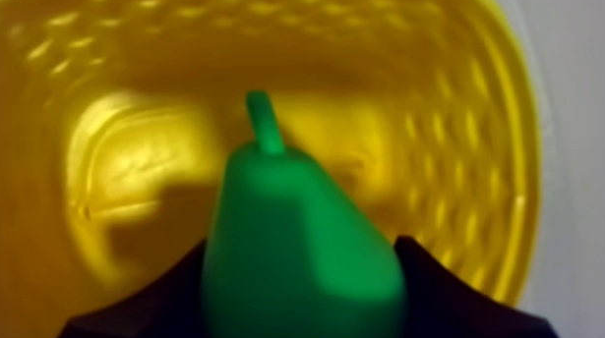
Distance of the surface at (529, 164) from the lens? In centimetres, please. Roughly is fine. ~13 centimetres
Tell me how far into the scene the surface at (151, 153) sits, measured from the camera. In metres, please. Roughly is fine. ~0.18 metres
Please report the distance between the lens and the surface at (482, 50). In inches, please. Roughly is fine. ~5 inches
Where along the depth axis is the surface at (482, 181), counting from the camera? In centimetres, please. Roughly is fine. ~15 centimetres
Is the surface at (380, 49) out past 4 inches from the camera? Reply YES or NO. YES
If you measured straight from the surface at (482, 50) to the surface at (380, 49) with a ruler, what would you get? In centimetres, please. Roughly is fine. ~4 centimetres
